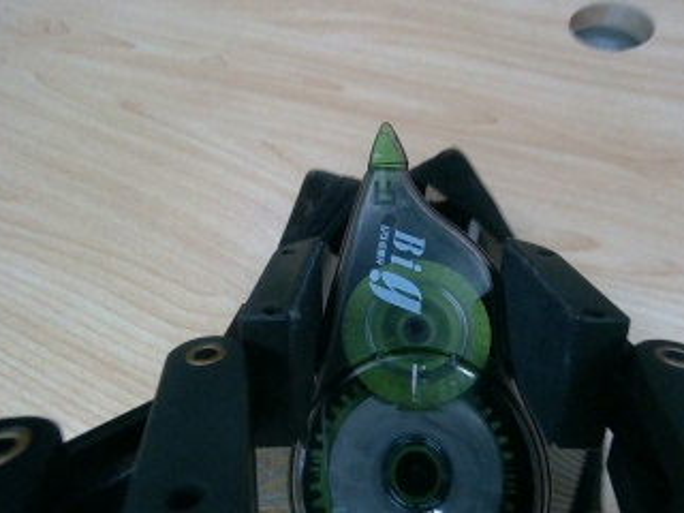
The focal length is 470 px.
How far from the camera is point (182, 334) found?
22.4 centimetres

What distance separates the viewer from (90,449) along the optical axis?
0.063m

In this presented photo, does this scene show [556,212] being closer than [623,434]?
No

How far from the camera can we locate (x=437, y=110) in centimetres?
27.1

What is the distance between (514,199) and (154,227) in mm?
193

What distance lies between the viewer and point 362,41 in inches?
12.42

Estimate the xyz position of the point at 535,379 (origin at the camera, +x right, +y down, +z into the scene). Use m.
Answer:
(0.034, 0.022, 0.080)

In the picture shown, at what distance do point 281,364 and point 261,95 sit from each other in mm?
264

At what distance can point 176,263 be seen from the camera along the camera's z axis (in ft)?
0.808

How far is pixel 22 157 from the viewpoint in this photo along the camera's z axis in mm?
311

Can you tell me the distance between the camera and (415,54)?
30.0cm

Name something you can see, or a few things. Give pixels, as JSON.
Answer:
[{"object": "correction tape roller", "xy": [409, 353]}]

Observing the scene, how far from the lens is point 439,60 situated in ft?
0.961

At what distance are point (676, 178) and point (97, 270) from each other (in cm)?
30.1

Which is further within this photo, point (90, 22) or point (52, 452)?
point (90, 22)

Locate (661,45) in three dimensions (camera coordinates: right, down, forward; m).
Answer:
(0.192, -0.127, 0.268)

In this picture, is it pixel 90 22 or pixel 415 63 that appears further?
pixel 90 22

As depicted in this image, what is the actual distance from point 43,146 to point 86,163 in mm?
41
